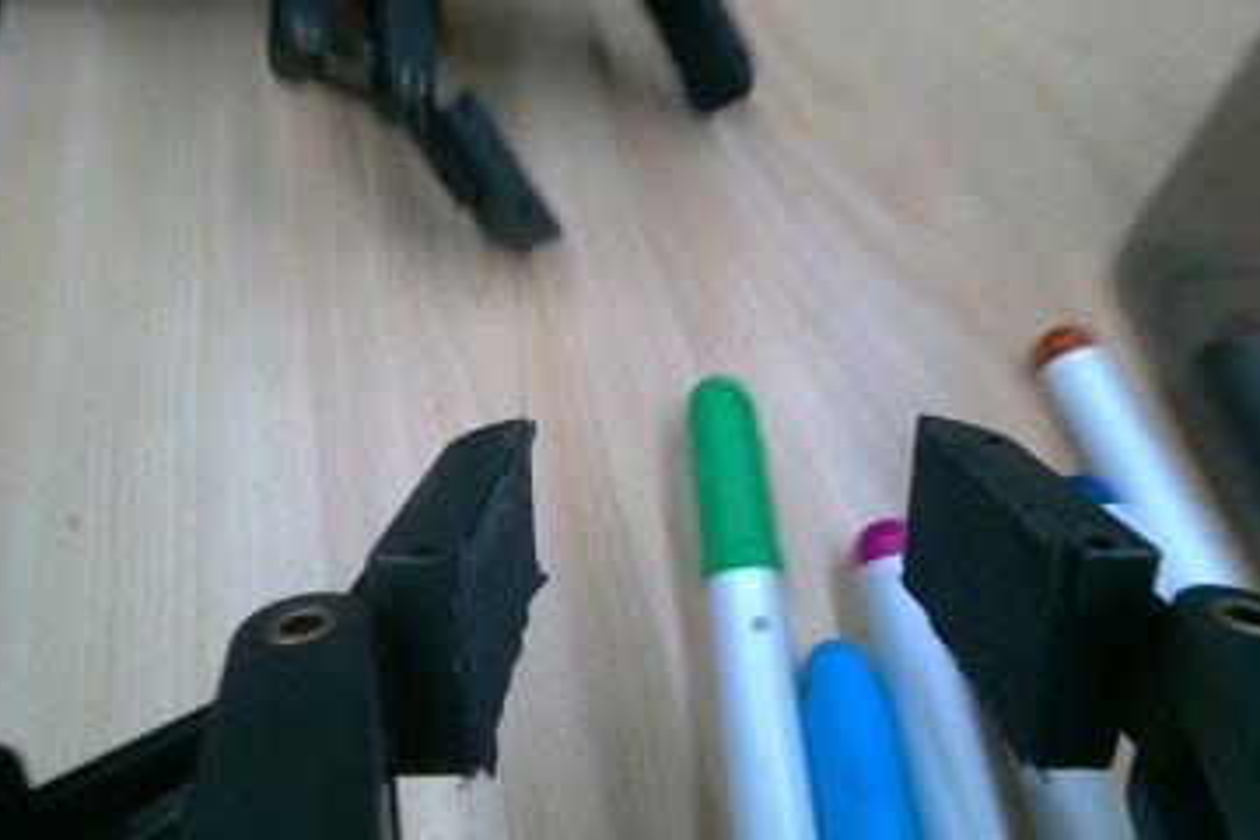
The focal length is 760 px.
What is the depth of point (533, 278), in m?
0.201
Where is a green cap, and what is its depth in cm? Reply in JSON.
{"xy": [736, 533], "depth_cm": 15.4}
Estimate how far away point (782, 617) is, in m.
0.148
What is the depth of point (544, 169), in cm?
22.2
